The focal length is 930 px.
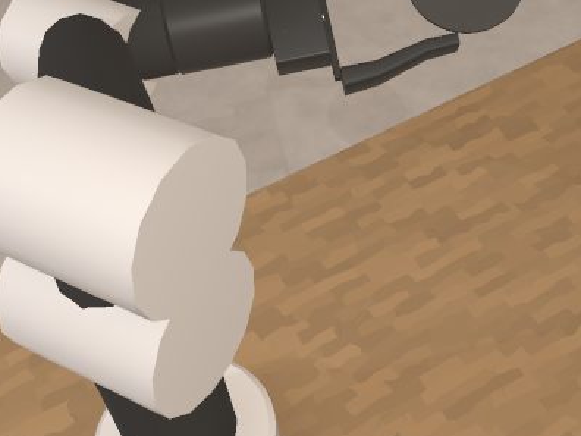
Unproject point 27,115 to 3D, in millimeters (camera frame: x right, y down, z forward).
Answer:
(-114, -45, 409)

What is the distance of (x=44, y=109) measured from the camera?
1.345 feet

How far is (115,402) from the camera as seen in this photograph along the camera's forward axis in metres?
0.50

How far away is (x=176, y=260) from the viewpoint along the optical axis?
410 millimetres

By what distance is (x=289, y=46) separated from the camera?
0.72 meters

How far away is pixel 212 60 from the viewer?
72.6 cm

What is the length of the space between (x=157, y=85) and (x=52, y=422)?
128.2 cm

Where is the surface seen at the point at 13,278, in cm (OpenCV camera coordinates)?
(-13.2, 2.8, 45.5)

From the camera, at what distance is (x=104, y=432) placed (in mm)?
596

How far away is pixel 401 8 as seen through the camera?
194.0 cm

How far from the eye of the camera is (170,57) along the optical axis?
719 millimetres

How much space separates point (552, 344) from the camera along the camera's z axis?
63.9 cm

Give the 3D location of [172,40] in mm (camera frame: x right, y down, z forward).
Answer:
(-90, -136, 709)
